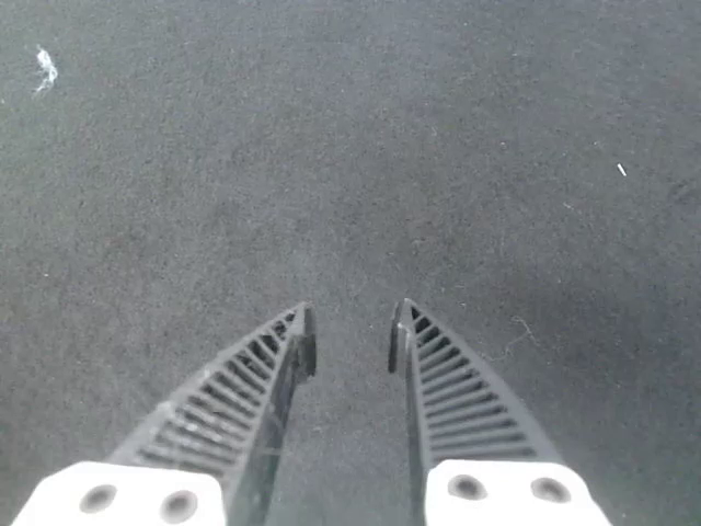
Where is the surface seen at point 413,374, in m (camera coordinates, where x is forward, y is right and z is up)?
(0.106, 0.015, -0.025)

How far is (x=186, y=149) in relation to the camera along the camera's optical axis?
222mm

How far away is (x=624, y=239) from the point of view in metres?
0.169

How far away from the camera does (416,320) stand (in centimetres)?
12.3

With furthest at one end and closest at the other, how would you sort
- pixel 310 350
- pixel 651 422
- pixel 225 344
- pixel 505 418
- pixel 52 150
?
pixel 52 150 → pixel 225 344 → pixel 651 422 → pixel 310 350 → pixel 505 418

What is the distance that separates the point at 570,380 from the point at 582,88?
10.4cm

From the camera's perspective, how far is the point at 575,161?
0.178 m

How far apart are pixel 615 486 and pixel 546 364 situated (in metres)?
0.041

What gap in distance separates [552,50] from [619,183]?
0.056 m

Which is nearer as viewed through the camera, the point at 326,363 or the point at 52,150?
the point at 326,363

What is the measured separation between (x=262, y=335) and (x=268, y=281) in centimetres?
8.3

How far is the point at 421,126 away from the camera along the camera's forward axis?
0.195 meters

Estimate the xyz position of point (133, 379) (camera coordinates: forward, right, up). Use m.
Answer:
(0.205, -0.087, -0.051)

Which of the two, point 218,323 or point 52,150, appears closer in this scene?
point 218,323

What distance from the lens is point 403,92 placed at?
0.656 ft

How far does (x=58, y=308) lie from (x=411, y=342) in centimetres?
17.9

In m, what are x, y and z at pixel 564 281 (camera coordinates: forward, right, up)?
(0.171, 0.075, -0.009)

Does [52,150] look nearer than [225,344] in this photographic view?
No

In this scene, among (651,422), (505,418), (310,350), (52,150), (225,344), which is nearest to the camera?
(505,418)

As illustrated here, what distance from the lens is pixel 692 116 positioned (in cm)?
17.0

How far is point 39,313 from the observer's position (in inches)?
8.85

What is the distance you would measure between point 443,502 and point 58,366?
0.651 ft

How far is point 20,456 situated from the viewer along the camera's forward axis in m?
0.212
